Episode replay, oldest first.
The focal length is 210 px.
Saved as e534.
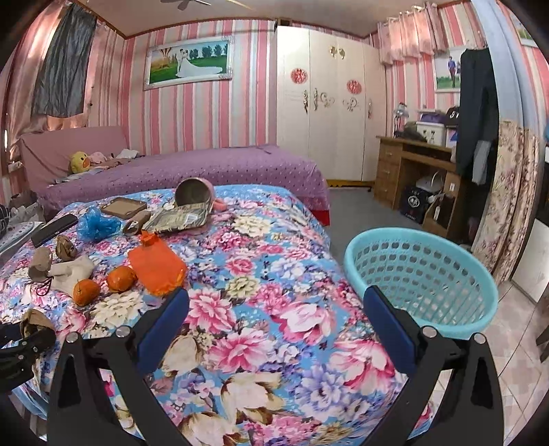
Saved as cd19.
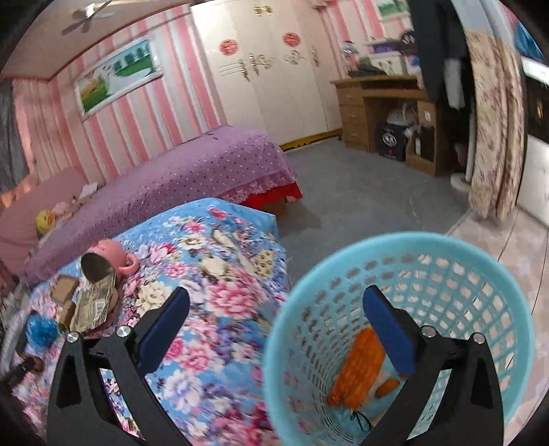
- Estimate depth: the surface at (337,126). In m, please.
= 2.45
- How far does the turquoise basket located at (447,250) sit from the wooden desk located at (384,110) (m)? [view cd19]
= 1.93
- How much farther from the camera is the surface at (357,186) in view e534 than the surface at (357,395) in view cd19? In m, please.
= 2.48
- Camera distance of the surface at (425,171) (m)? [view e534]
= 1.65
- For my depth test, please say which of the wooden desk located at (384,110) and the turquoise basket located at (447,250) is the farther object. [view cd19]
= wooden desk
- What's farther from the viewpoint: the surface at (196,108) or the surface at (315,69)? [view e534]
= surface at (196,108)
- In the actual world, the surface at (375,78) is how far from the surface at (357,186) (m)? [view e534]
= 1.62
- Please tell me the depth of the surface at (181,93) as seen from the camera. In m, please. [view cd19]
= 2.16
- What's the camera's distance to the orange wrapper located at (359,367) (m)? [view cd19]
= 0.25
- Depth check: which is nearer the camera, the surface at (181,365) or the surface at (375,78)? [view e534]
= surface at (181,365)
